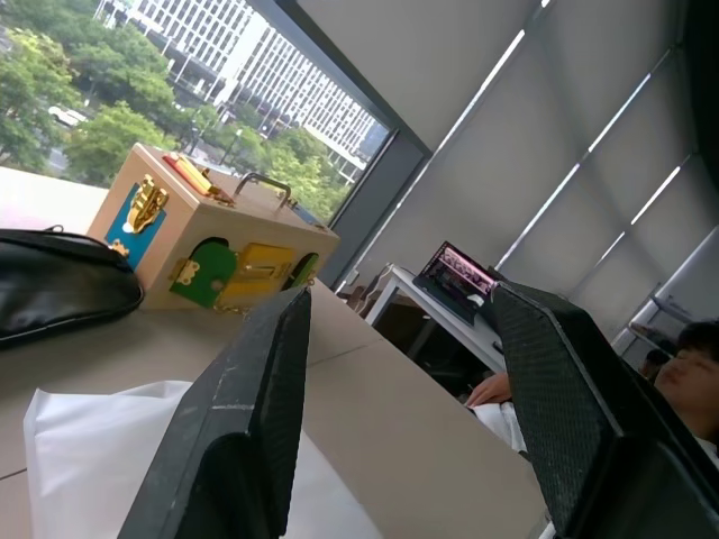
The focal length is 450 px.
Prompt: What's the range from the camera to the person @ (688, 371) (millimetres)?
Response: Around 1006 mm.

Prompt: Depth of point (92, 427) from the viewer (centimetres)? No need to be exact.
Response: Around 27 cm.

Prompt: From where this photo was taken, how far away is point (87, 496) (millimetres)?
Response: Around 237 mm.

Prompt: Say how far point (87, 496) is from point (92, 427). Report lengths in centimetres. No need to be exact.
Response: Around 4 cm.

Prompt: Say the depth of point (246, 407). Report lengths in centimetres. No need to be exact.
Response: Around 6 cm.

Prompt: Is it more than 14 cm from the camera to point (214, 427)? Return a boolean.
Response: False

